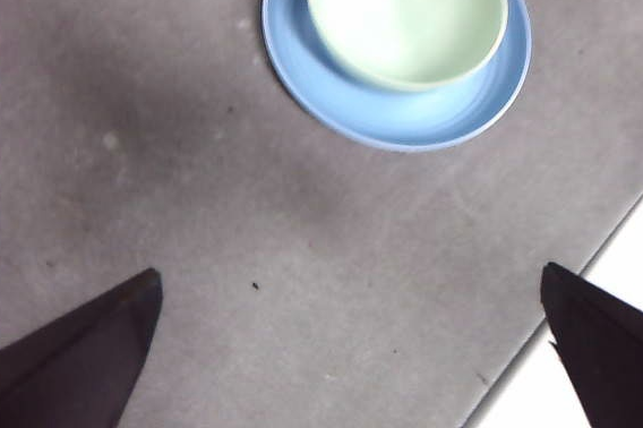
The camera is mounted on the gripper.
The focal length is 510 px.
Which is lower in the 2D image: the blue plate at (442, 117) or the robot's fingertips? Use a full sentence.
In the 2D image, the robot's fingertips appear lower than the blue plate at (442, 117).
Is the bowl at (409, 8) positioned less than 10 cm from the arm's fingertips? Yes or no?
No
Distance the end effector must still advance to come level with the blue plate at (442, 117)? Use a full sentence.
Depth-wise, along the approach, the blue plate lies in front of the fingers by 26.0 cm.
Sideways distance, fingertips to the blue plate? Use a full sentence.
The lateral offset of the blue plate from the gripper fingertips is 6.4 cm right.
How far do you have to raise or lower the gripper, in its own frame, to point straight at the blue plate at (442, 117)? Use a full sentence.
The gripper's vertical error to the blue plate at (442, 117), expressed in its own frame, is 3.4 cm down.
